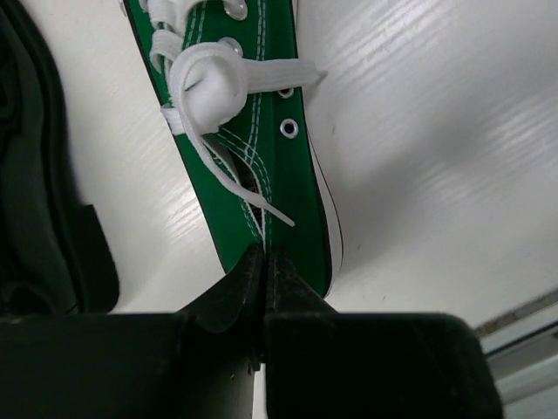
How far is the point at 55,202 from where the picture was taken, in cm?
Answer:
The point at 55,202 appears at a camera distance of 21.0 centimeters.
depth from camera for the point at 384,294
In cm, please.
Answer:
The camera sees the point at 384,294 at a depth of 20.6 centimeters.
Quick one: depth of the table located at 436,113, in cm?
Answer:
From the viewpoint of this photo, the table located at 436,113 is 17.6 centimeters away.
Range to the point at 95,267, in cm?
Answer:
The point at 95,267 sits 22.7 centimeters from the camera.
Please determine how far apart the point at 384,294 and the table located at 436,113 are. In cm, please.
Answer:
The actual distance between the point at 384,294 and the table located at 436,113 is close to 10.7 centimeters.
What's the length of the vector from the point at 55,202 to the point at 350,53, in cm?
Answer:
The vector from the point at 55,202 to the point at 350,53 has a length of 19.5 centimeters.
